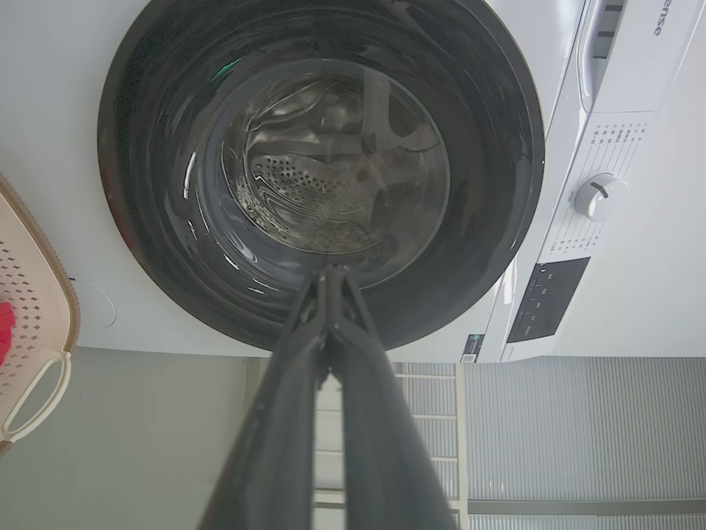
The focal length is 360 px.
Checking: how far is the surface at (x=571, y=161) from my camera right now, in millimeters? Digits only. 427
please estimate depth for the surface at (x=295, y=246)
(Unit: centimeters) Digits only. 55.2
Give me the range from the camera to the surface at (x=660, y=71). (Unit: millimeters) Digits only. 377
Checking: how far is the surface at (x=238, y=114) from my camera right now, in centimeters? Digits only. 42.0
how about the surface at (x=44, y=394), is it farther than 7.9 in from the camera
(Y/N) Y
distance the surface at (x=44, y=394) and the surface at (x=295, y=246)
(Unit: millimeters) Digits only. 372
